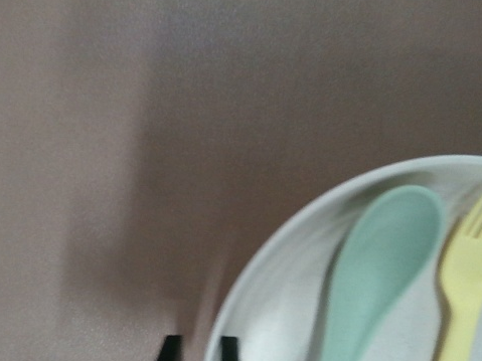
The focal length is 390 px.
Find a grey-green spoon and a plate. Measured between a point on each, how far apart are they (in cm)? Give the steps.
Grey-green spoon: at (393, 239), depth ~ 15.6 cm
Plate: at (273, 308), depth ~ 16.0 cm
Offset across the image ~ 5.6 cm
Depth offset = 16.0 - 15.6 = 0.4 cm
Distance = sqrt(offset across the image**2 + depth offset**2) = sqrt(5.6**2 + 0.4**2) = 5.6 cm
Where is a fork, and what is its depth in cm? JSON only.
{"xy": [467, 262], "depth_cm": 15.8}
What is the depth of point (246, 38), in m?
0.16
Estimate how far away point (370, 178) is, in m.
0.15
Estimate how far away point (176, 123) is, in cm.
15.9
